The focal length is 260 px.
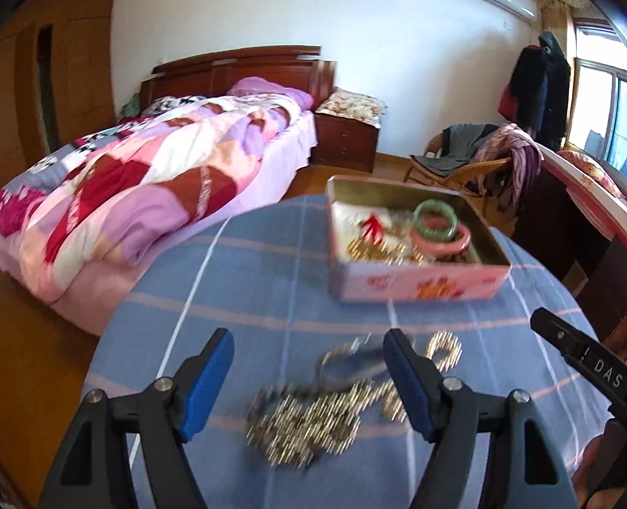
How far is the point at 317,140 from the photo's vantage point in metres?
1.963

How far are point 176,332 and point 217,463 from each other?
0.110 m

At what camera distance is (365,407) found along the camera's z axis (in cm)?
15.5

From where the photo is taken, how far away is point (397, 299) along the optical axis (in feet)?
0.767

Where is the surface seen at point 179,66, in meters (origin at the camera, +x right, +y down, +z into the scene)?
(-1.314, -1.910, 1.818)

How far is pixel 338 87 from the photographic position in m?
1.941

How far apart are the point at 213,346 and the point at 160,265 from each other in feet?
0.610

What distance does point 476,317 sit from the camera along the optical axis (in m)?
0.222

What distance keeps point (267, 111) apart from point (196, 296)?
1278 millimetres

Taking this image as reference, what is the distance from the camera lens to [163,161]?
0.644 meters

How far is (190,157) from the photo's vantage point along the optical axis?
2.225ft

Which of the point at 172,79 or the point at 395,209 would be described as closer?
the point at 395,209

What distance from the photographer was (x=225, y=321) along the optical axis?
20.0 cm

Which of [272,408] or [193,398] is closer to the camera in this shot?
[193,398]

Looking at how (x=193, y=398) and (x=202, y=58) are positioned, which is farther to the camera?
(x=202, y=58)

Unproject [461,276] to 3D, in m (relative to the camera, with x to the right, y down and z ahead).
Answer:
(0.142, 0.019, 0.217)

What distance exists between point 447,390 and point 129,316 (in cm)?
23.8

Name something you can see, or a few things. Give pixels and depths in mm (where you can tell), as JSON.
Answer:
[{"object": "pink tin box", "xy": [419, 280], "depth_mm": 219}, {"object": "green bangle", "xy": [436, 214]}, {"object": "blue checked tablecloth", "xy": [251, 282], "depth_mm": 235}, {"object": "pink bangle", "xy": [444, 242]}, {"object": "desk", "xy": [588, 214]}, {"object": "patchwork quilt", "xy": [137, 181]}]
